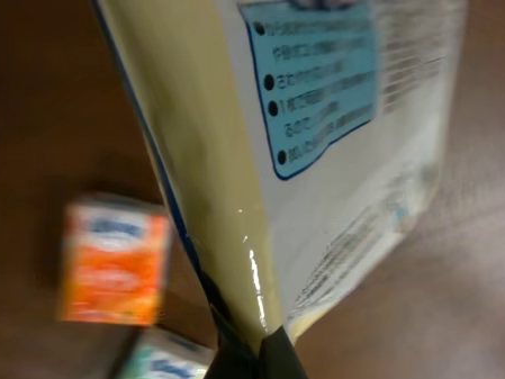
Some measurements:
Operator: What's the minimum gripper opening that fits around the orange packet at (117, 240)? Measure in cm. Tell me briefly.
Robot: The orange packet at (117, 240) has a width of 5.5 centimetres.
